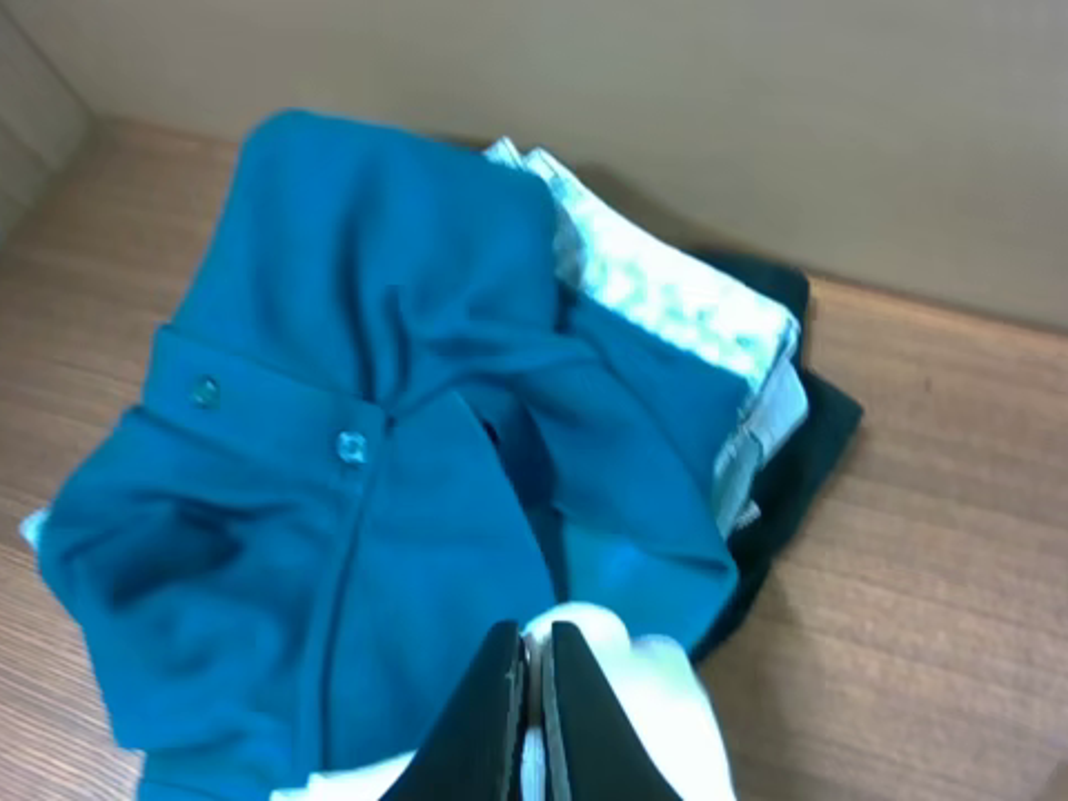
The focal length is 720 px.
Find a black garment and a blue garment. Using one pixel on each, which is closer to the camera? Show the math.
Black garment: pixel (799, 468), depth ≈ 31.5 cm
Blue garment: pixel (374, 234), depth ≈ 28.3 cm
Depths: 28.3 < 31.5
Answer: blue garment
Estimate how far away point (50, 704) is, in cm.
33.2
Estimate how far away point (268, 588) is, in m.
0.230
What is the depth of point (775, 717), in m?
0.294
